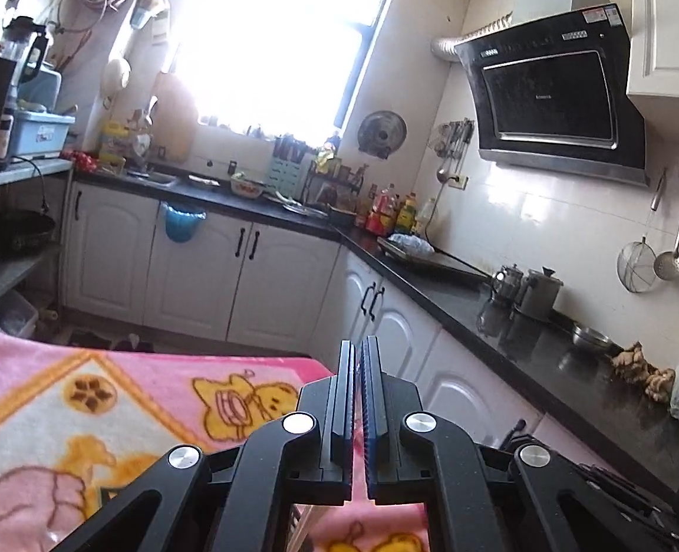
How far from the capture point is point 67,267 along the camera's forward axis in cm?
128.9

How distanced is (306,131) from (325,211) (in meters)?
0.545

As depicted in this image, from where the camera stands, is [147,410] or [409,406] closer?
[409,406]

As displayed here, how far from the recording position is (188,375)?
59.4 centimetres

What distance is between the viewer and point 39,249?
1049 millimetres

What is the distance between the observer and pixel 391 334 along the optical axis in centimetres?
113.6

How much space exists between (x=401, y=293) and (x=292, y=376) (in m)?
0.528

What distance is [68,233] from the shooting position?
1.242 meters

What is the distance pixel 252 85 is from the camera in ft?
6.154

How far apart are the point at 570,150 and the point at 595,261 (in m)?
0.414

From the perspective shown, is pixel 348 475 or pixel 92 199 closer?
pixel 348 475

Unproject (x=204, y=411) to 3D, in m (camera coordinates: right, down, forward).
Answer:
(-0.216, 0.216, 0.522)

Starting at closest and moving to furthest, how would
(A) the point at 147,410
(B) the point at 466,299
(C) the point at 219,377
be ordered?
(A) the point at 147,410
(C) the point at 219,377
(B) the point at 466,299

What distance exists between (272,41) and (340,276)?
1477 mm

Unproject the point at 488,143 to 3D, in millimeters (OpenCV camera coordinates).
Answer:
(689, -617, 1510)

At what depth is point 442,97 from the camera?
2.098 m

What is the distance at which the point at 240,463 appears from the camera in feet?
0.213

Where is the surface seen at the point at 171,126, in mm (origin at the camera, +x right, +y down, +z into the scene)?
(-914, -800, 1700)

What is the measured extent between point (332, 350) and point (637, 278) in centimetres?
120.6

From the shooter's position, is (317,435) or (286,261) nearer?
(317,435)

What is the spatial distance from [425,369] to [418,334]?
11.1 centimetres

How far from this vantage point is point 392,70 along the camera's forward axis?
1981 millimetres

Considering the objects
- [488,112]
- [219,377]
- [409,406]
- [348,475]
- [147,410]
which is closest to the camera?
[348,475]
